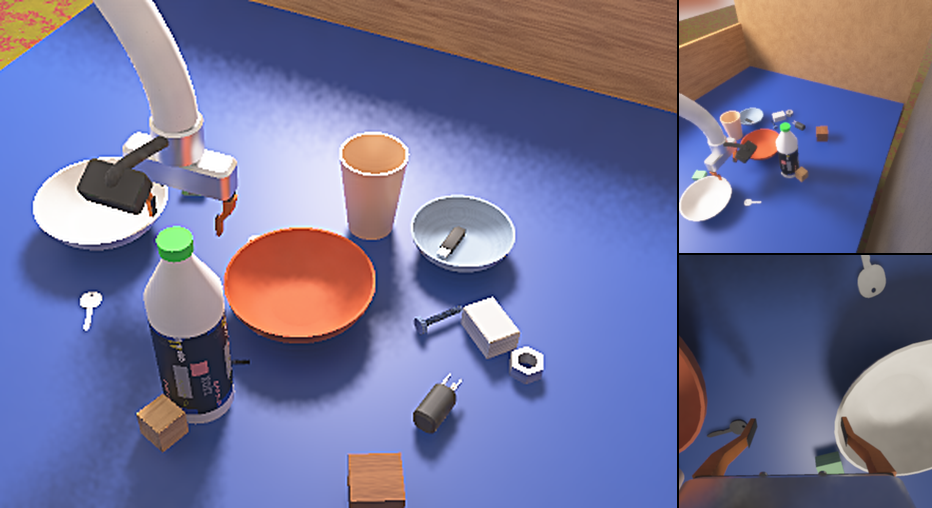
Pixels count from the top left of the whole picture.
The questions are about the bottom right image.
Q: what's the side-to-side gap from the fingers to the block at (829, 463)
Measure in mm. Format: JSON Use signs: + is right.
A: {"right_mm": 37}
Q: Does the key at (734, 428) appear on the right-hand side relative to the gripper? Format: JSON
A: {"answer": false}
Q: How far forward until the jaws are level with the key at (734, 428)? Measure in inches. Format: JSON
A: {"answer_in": 1.2}
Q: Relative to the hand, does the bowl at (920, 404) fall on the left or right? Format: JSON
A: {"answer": "right"}
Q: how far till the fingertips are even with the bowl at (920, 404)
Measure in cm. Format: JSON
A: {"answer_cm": 4.0}
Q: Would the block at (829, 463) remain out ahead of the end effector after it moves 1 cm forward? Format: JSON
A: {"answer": true}
